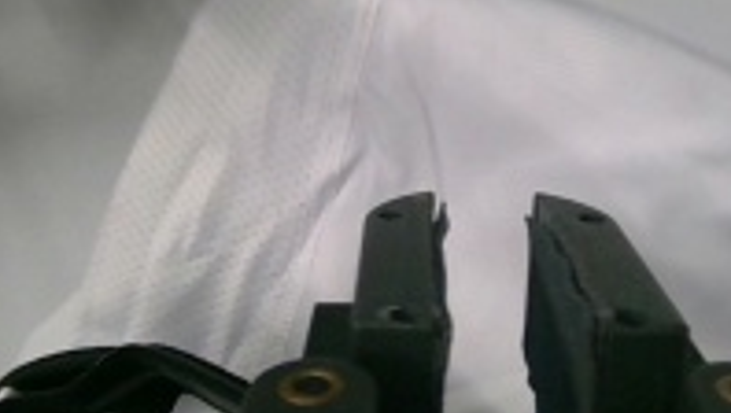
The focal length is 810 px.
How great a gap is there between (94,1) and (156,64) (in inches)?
1.85

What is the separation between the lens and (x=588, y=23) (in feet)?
0.549

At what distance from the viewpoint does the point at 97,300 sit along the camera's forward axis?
0.616 ft

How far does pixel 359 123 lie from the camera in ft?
0.582

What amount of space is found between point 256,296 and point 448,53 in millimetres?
69

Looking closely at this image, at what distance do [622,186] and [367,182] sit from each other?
0.180 feet

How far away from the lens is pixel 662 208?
0.509 feet

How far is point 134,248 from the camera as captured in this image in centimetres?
18.6

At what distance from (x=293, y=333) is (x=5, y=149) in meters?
0.146

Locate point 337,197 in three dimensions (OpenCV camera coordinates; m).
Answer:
(-0.006, -0.002, 0.180)

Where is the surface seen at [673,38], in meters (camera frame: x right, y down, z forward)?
(0.070, -0.038, 0.179)

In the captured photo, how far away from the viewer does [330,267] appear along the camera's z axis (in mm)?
179

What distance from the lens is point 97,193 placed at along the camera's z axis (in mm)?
245

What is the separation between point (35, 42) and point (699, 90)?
8.93 inches

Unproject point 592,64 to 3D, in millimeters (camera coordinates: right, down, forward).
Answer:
(47, -30, 165)

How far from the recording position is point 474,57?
0.561ft

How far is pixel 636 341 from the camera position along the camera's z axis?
0.069 meters

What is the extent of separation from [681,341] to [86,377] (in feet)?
0.303
